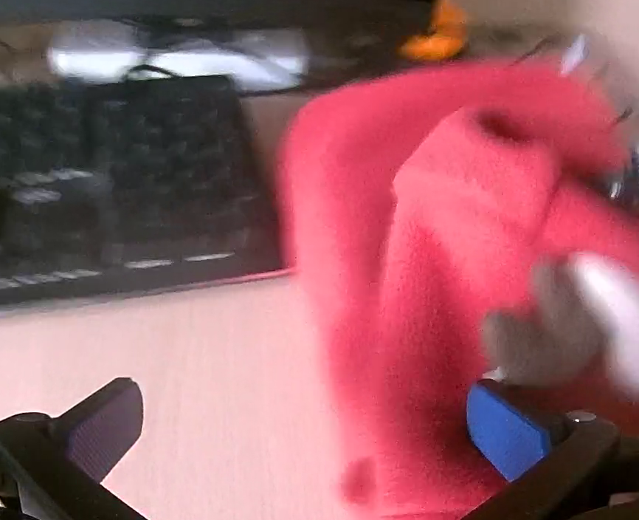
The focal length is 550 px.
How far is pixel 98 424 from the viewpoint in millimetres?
107

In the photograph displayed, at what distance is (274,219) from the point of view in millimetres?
246

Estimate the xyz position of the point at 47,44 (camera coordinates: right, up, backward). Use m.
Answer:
(-0.185, 0.146, -0.316)

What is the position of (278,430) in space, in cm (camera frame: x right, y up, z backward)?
(-1.5, -6.5, -20.0)

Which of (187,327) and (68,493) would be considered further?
(187,327)

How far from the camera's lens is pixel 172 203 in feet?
0.756

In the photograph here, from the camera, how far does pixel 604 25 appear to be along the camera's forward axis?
41.3cm

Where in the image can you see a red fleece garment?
(449, 237)

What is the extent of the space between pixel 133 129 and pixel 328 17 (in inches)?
4.46

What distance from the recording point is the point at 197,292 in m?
0.235

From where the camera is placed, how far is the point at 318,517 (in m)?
0.180

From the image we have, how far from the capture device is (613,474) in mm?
80

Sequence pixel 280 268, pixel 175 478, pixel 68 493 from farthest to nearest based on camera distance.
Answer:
pixel 280 268 → pixel 175 478 → pixel 68 493

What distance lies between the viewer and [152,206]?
0.745ft

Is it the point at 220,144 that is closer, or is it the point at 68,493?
the point at 68,493

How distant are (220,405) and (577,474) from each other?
15.2 cm

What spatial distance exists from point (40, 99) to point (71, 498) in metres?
0.225

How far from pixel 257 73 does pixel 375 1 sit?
109 millimetres
